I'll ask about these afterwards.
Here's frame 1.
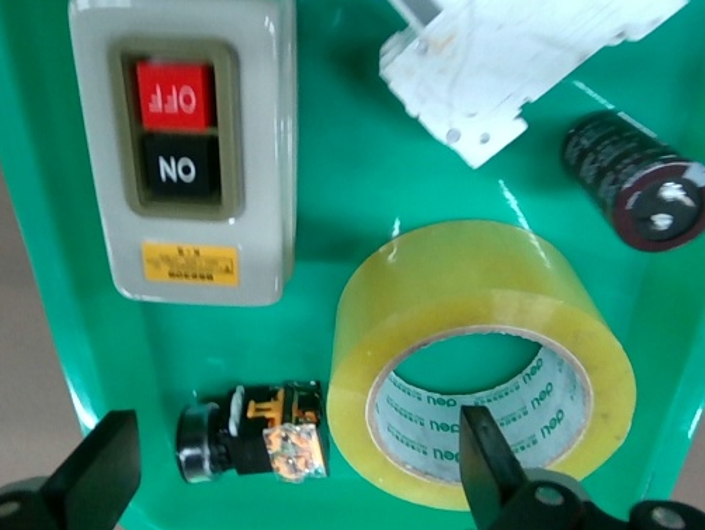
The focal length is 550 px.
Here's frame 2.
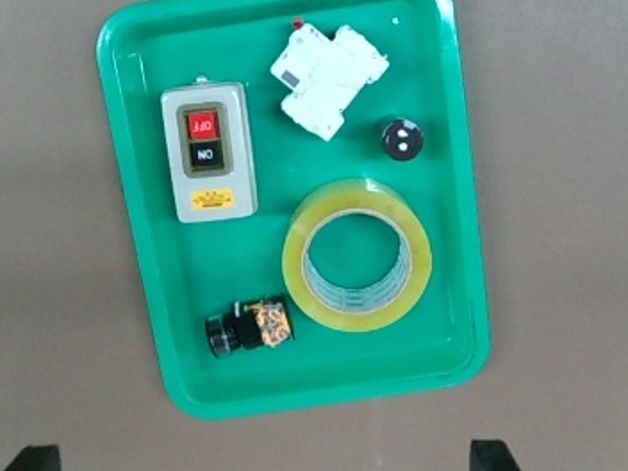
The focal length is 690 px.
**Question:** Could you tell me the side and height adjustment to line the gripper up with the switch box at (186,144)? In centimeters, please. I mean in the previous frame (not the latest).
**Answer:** 3 cm to the left, 8 cm up.

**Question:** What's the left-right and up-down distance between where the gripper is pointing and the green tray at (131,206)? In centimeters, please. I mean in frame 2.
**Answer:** 13 cm to the left, 2 cm up.

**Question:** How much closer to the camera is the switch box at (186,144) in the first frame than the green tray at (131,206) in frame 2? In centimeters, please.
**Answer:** 37 cm.

